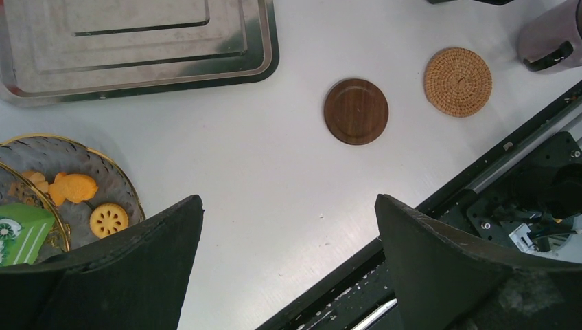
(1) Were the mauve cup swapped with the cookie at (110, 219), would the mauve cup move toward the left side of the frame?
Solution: Yes.
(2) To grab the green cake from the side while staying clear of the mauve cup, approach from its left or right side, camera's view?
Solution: Left.
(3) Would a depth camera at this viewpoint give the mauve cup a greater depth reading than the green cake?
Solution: Yes.
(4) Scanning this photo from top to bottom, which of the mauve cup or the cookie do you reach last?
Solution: The cookie.
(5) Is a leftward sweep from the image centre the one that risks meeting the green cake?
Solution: Yes.
